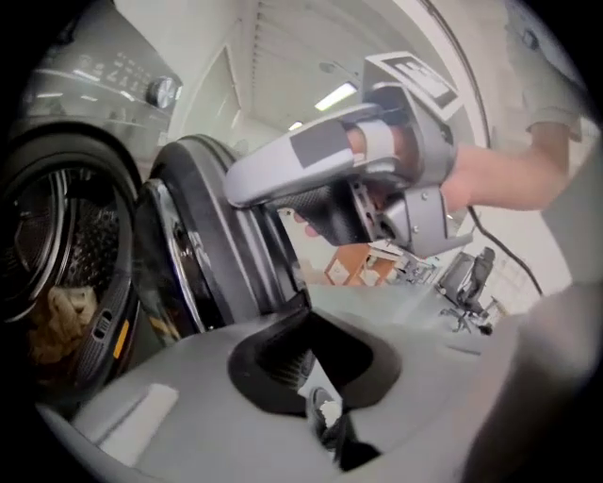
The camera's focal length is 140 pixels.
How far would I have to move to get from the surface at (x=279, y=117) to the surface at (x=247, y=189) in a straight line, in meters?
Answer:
5.56 meters
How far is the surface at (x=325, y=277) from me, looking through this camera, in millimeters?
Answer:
1588 millimeters
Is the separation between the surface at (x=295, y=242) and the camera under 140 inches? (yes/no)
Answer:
Yes
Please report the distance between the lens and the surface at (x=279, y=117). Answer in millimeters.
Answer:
3784 millimeters
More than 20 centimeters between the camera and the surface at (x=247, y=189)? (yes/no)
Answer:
No
